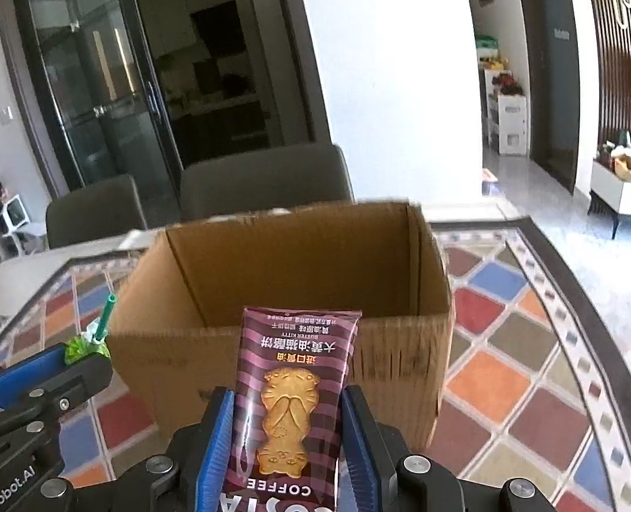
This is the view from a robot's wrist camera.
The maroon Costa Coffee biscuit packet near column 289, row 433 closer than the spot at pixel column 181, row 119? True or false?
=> True.
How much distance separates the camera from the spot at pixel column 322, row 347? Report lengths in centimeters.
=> 12.0 cm from the camera.
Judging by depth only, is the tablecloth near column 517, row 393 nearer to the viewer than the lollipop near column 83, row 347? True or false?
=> False.
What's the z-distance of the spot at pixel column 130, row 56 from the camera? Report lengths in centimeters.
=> I'd estimate 133.2 cm.
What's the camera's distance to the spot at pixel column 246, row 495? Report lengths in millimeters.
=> Roughly 85 mm from the viewpoint.
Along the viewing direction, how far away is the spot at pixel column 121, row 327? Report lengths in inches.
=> Estimated at 9.3 in.
